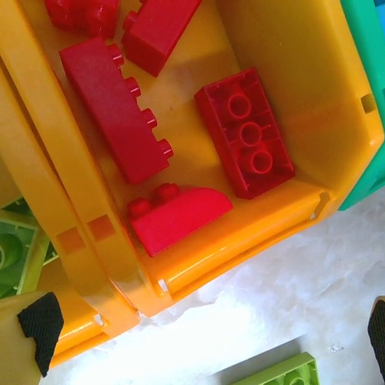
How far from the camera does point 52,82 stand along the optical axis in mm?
94

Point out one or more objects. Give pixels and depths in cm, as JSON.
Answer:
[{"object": "containers", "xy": [313, 205], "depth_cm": 16.1}]

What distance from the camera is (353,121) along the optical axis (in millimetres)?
128

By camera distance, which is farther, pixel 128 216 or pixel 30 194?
pixel 128 216

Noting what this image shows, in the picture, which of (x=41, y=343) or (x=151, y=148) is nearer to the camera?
(x=41, y=343)

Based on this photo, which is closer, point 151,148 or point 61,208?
point 61,208

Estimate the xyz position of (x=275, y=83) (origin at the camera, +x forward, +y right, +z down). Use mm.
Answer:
(163, 44, -57)

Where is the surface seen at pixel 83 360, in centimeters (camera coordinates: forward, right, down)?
(17.6, -6.0, 9.3)

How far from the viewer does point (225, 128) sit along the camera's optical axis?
0.562 ft

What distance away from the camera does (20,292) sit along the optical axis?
0.396ft

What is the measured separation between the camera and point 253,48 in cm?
16.8

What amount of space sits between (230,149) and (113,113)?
0.061 metres

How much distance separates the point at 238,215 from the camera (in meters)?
0.162

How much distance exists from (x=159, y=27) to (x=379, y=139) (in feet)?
0.356

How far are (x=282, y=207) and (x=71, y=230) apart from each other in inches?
3.98

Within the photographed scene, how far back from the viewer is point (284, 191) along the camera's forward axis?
0.169 metres

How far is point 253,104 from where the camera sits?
0.172 metres

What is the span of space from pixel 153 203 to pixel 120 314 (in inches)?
2.04
